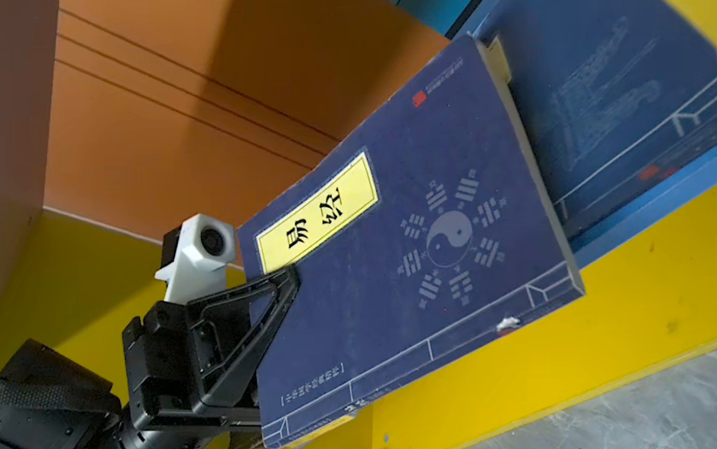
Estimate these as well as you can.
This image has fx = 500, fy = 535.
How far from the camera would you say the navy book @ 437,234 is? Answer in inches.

Estimated at 8.8 inches.

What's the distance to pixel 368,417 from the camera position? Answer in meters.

Maybe 0.570 meters.

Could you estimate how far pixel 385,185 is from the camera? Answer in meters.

About 0.256 meters from the camera.

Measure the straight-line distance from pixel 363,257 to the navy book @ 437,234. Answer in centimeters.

Around 4.5 centimeters, point to point.

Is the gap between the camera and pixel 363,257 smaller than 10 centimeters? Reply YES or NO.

NO

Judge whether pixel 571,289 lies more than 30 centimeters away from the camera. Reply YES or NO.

NO

